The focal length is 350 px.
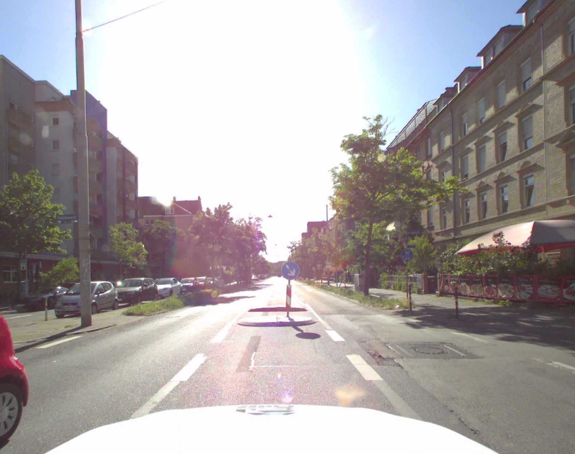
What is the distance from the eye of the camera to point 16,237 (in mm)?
22976

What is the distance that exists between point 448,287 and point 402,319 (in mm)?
10021

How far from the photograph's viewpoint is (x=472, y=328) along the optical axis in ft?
32.0

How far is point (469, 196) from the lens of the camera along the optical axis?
30504 mm

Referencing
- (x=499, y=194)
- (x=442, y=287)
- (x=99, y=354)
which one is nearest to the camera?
(x=99, y=354)

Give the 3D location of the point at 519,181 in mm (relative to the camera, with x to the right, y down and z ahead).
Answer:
(14591, -2667, 24325)

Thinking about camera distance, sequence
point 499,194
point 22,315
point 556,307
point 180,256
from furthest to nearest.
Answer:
point 180,256 > point 499,194 > point 556,307 > point 22,315

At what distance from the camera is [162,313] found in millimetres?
15810

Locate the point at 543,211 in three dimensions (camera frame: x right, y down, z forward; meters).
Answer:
(14.71, -0.73, 22.14)

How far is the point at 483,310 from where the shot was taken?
1360cm

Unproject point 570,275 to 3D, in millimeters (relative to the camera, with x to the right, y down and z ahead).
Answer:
(10423, 1865, 13933)

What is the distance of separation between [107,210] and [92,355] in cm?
4867

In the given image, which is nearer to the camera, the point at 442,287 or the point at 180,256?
the point at 442,287

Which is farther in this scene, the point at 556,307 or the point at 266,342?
the point at 556,307

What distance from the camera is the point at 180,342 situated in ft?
25.7

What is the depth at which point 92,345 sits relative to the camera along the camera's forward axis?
25.0 ft

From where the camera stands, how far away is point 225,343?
25.2 ft

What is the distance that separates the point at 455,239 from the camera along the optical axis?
32091mm

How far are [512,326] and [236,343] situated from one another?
7718 millimetres

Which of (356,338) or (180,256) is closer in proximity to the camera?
(356,338)

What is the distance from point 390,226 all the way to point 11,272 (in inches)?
1606

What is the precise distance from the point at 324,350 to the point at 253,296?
65.0 feet

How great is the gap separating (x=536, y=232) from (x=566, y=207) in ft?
20.0
